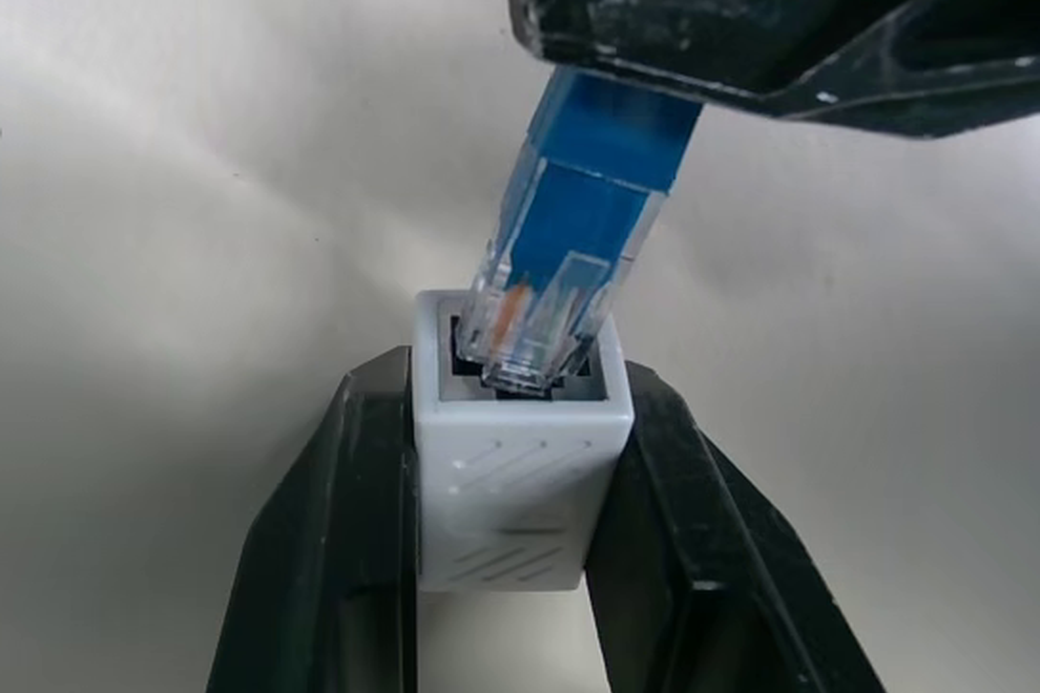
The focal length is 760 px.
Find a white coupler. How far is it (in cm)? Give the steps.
Position in the image: (523, 478)
Endpoints: (416, 441), (624, 441)
Size in pixels = 624 - 416 = 208 px
Physical size ≈ 2.0 cm
Distance = focal length × physical size / size in pixels = 760 × 2.0 / 208 = 7.3 cm
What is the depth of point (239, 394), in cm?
9.8
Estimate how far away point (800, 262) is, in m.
0.135
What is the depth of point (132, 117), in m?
0.108
